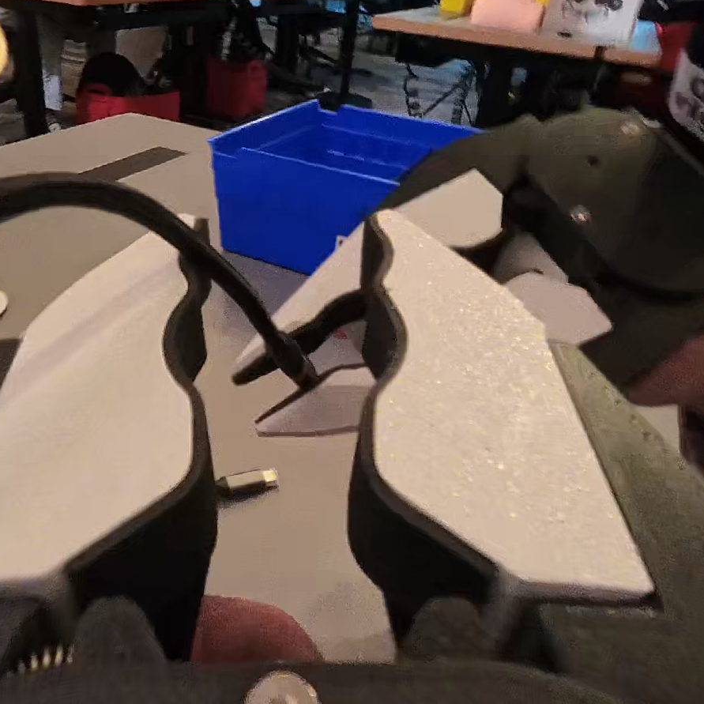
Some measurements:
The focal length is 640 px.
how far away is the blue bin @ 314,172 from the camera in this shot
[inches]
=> In camera coordinates, the blue bin @ 314,172 has a depth of 18.8 inches.
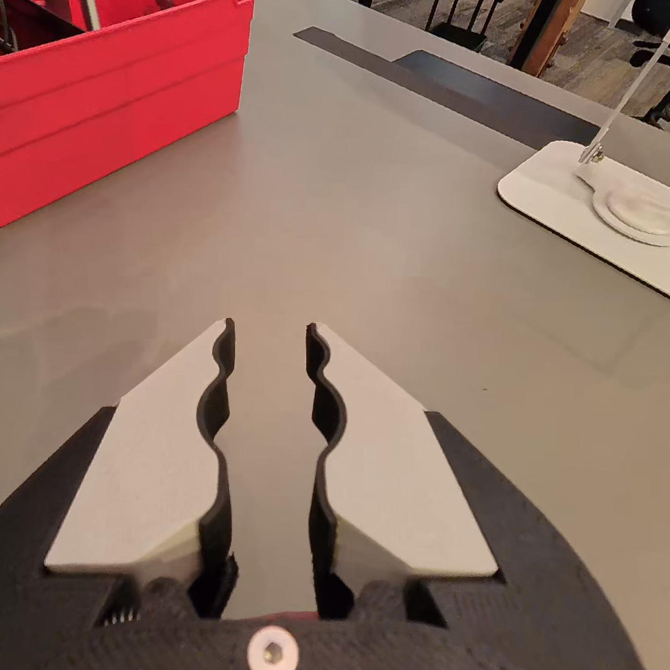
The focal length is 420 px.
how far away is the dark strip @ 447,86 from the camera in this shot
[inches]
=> In camera coordinates, the dark strip @ 447,86 has a depth of 22.5 inches.
